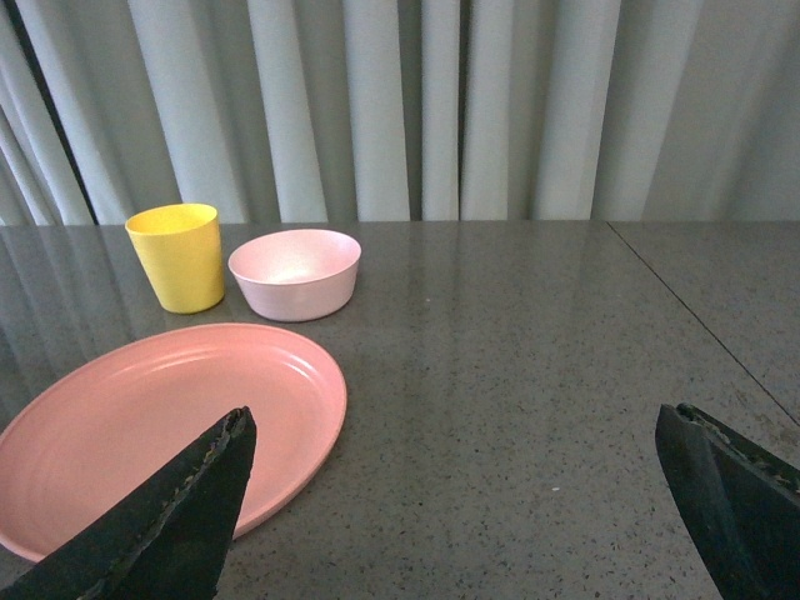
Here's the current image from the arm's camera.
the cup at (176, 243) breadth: 0.066 m
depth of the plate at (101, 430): 0.319 m
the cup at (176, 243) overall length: 0.103 m
